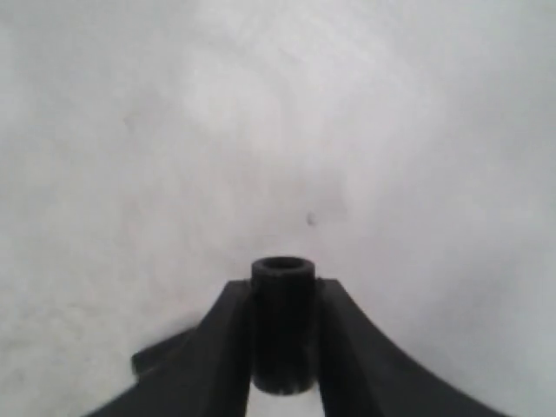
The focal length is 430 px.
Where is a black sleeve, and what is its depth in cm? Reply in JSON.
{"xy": [282, 326], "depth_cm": 10.2}
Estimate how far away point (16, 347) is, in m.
0.18
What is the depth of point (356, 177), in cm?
22.7
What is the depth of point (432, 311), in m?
0.23
